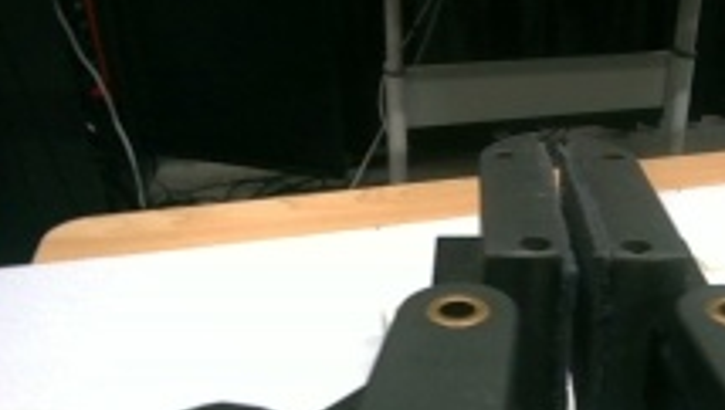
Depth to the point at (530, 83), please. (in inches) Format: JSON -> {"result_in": 77.4}
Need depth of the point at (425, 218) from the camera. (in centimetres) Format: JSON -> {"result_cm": 50.0}
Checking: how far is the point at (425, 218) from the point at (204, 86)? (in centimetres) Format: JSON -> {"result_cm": 174.4}
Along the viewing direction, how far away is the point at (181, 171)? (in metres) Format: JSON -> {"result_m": 2.245}
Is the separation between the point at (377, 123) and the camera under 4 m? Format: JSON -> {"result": true}
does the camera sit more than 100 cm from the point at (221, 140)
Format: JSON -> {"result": true}
